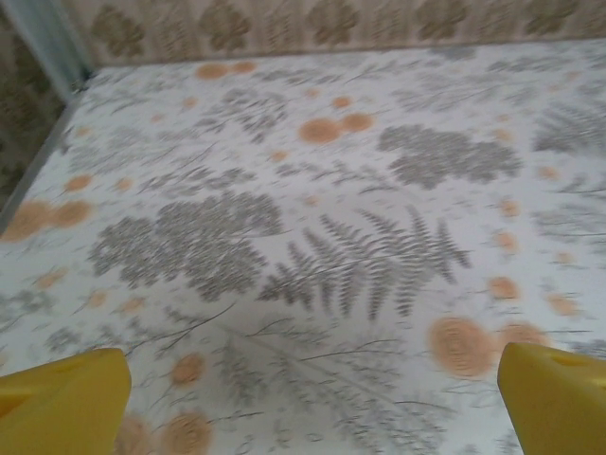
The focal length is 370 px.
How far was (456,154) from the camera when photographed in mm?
346

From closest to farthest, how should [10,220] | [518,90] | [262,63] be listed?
[10,220] → [518,90] → [262,63]

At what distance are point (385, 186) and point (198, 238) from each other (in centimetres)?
16.6

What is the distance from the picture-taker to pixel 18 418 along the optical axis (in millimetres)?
61

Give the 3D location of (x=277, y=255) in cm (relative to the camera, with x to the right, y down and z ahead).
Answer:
(-2.2, 2.1, 28.6)

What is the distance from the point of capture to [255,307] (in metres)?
0.260

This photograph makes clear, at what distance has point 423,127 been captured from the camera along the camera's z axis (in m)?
0.373

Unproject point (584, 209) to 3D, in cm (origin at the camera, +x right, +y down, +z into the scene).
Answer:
(22.8, -1.5, 29.9)

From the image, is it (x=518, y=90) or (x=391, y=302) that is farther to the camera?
(x=518, y=90)

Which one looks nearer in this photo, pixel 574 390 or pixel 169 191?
pixel 574 390

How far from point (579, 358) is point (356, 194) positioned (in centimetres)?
25.1

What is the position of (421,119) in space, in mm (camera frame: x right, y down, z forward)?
(120, -112, 381)

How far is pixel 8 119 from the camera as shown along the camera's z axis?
41.7 cm

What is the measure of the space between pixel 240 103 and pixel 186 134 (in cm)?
7.2

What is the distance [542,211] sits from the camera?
300 millimetres

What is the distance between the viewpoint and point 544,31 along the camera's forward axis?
496mm

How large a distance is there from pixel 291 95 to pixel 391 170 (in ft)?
0.521

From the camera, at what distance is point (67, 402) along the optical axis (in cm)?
7.1

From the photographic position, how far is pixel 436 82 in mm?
421

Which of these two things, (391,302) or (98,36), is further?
(98,36)

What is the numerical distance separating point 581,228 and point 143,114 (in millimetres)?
437

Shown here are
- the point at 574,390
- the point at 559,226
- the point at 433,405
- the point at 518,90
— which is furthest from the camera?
the point at 518,90

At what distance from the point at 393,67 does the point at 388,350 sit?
0.346 meters
